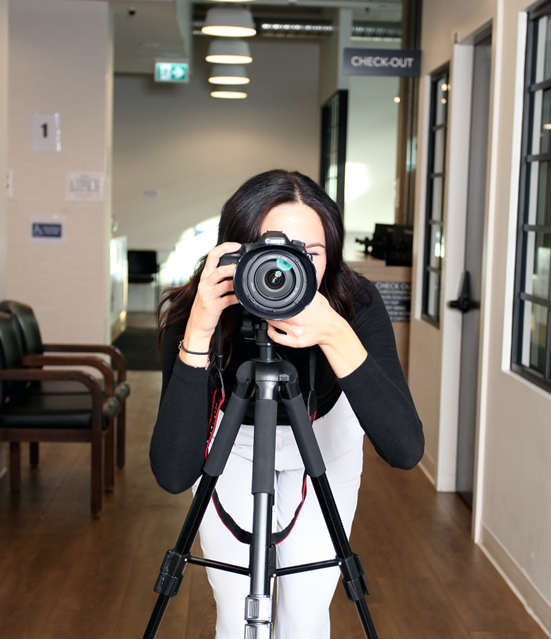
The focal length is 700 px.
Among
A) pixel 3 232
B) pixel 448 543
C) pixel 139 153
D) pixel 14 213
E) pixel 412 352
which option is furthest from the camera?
pixel 139 153

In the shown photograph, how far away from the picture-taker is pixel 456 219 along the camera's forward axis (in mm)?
3277

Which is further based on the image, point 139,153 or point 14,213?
point 139,153

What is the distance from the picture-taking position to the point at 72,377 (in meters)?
2.92

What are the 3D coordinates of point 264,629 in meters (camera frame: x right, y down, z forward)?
(-0.02, 0.46, 1.03)

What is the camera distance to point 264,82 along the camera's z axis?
9422mm

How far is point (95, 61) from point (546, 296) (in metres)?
3.90

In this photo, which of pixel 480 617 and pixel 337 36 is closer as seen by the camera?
pixel 480 617

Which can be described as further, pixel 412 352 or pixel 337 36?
pixel 337 36

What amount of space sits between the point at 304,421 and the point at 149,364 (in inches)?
207

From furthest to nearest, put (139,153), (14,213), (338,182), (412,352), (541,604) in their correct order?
(139,153) > (338,182) > (14,213) > (412,352) > (541,604)

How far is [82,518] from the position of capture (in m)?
3.00

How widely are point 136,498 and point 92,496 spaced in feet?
0.99

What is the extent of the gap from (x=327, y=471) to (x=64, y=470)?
2.50 metres

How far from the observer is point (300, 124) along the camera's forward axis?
948 cm

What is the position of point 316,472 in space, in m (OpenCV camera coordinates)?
(0.07, 0.25, 1.13)

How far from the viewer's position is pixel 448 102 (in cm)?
334

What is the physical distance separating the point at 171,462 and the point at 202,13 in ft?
25.5

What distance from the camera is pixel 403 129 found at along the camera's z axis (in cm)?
540

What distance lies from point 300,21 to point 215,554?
7798 millimetres

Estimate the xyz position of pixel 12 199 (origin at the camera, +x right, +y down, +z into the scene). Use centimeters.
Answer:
(-191, -87, 509)

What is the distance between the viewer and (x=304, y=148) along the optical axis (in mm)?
9453

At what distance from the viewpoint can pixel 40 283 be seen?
521 centimetres
